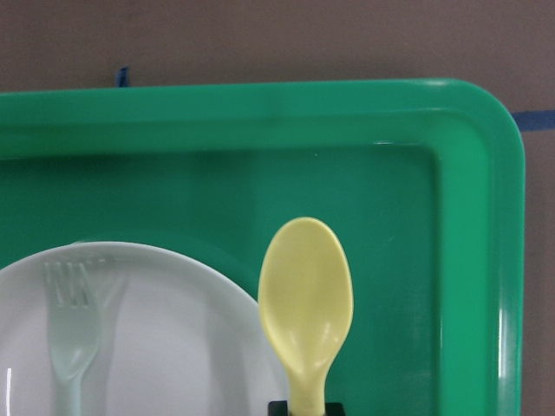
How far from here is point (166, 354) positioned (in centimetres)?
20.2

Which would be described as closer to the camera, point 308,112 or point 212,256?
point 308,112

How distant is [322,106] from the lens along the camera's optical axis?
17.0 centimetres

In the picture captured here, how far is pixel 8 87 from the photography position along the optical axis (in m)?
0.198

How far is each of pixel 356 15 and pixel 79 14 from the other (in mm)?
136

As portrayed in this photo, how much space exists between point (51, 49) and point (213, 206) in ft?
0.363

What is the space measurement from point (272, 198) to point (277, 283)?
2.16 inches

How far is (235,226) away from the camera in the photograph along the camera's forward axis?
202 millimetres

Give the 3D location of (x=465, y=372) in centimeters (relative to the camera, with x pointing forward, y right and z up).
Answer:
(20.2, 9.4, -8.1)

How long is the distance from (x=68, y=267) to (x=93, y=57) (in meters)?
0.103

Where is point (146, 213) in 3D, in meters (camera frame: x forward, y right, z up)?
(0.201, -0.065, -0.002)

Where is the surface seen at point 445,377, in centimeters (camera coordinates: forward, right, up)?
(20.8, 8.6, -8.6)

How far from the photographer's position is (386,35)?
19.9 centimetres

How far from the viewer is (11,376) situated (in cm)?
19.7

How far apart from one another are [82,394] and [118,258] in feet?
0.242

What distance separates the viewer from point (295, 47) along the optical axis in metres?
0.199

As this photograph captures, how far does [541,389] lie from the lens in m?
0.213

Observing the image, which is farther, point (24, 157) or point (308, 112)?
point (24, 157)

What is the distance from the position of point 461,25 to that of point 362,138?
75 mm

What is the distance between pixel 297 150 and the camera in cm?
20.0
